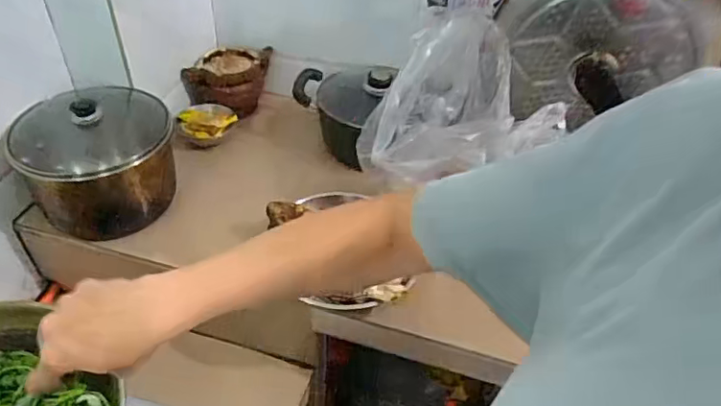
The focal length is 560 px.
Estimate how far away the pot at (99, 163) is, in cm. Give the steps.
Endpoints: (6, 159), (175, 160)
Real size ≈ 25.1 cm
Size in pixels = √((175 − 6)² + (160 − 159)²) = 169 px
Distance from the camera = focal length × real size ÷ size in pixels = 560 × 25.1 ÷ 169 = 83.2 cm
